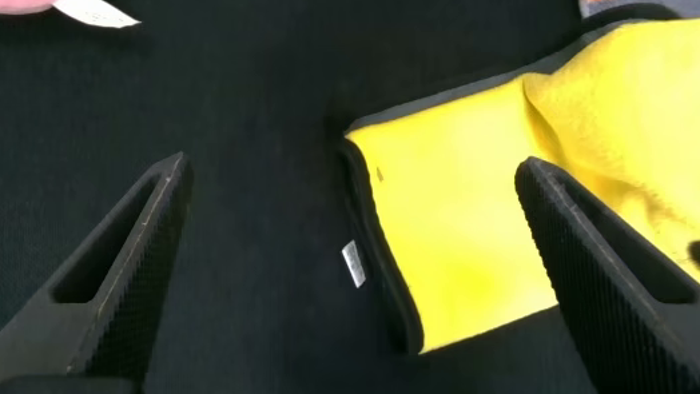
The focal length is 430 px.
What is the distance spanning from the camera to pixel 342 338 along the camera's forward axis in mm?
256

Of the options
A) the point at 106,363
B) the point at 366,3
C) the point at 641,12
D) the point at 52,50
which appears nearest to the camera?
the point at 106,363

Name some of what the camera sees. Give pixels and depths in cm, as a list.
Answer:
- yellow towel (498, 225): 26.4 cm

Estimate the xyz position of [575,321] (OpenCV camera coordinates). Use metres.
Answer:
(0.048, 0.027, 0.098)

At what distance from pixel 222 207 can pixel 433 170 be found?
0.127 m

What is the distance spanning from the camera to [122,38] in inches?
9.94

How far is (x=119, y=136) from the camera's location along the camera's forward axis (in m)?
0.244

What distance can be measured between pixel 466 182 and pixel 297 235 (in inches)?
4.18

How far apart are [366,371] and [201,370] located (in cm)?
9.5

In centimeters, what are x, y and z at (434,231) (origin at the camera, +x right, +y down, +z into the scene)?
(4.9, 2.0, 25.9)

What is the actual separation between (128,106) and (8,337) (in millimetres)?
213

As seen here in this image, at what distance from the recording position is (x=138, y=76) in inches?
9.89

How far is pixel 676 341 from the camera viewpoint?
7.2cm

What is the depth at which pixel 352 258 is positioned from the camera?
261mm

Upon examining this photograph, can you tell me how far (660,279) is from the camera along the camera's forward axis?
85mm

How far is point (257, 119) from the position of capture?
263 mm

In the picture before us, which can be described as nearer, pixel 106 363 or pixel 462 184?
pixel 106 363
